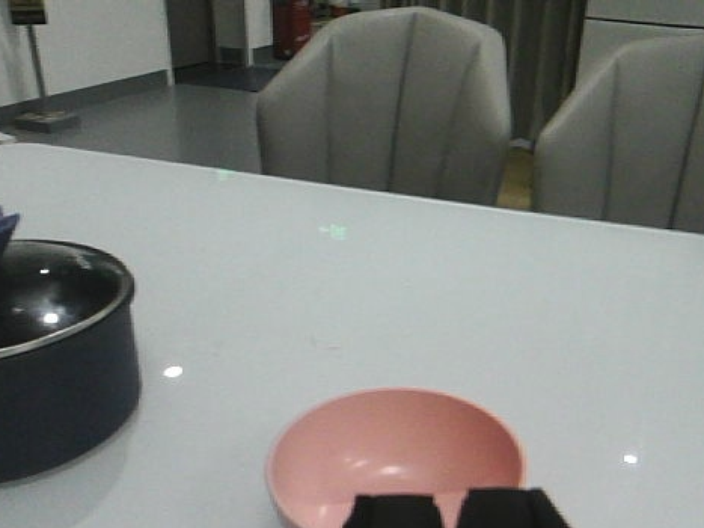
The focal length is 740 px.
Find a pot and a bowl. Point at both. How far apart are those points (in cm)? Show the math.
Pot: at (47, 362), depth ≈ 41.5 cm
Bowl: at (388, 441), depth ≈ 43.9 cm
Gap across the image ≈ 19.3 cm
Depth gap = 43.9 - 41.5 = 2.4 cm
Straight-line distance = √(gap across the image² + depth gap²) = √(19.3² + 2.4²) = 19.4 cm
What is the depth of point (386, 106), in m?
1.39
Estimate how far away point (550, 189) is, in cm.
121.8
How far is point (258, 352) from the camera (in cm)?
58.7
